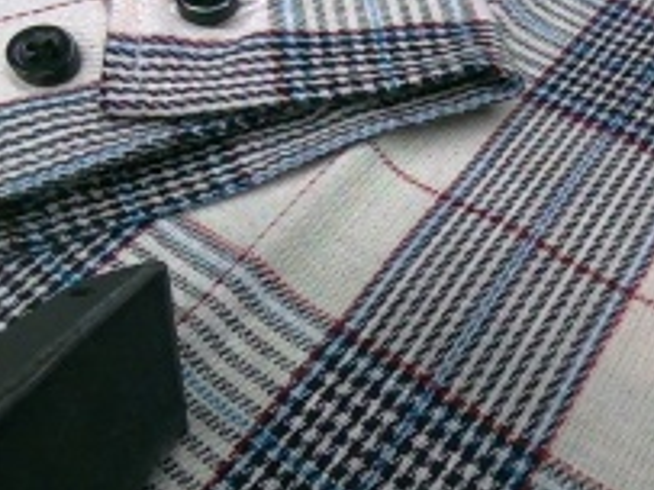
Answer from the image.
(1) Depth reading at the surface at x=484, y=140?
Solution: About 12.0 cm.
(2) Let me know the depth of the surface at x=542, y=233.
Solution: 10.7 cm, roughly.
(3) For this image, determine the depth of the surface at x=462, y=436.
Solution: 9.1 cm from the camera.
(4) How long would a straight line from the surface at x=481, y=285 to the surface at x=269, y=385 be?
Solution: Around 3.4 cm, point to point.
(5) What distance separates the surface at x=462, y=436 from the surface at x=285, y=224?
Solution: Around 4.5 cm.
(6) Quick one: depth of the surface at x=285, y=291?
Solution: Approximately 10.8 cm.
(7) So how far away from us is the surface at x=481, y=285 in this picture?
Solution: 10.4 cm from the camera.
